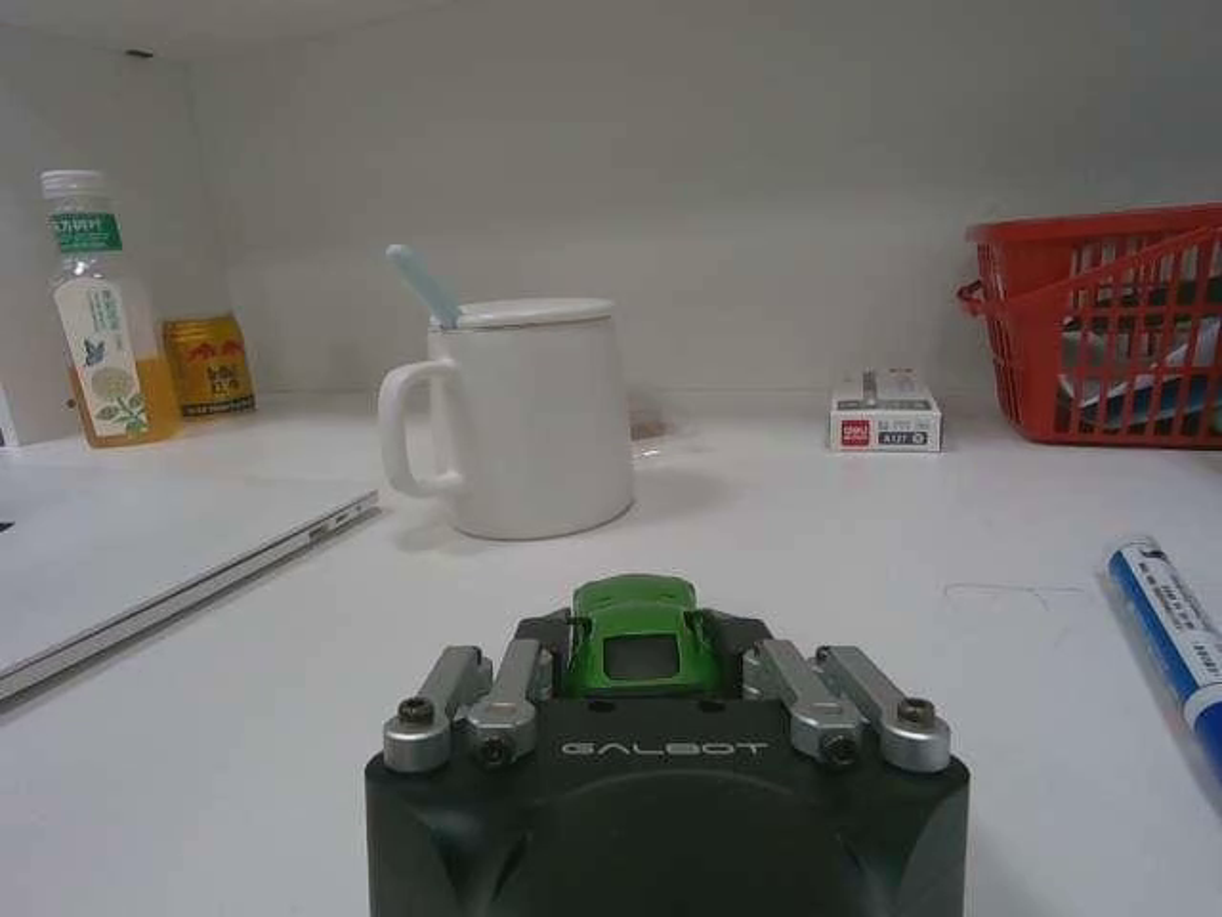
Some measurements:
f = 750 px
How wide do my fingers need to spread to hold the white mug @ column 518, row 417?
10.4 centimetres

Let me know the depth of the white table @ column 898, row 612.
23.6 centimetres

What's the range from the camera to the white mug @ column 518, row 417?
30.4 centimetres

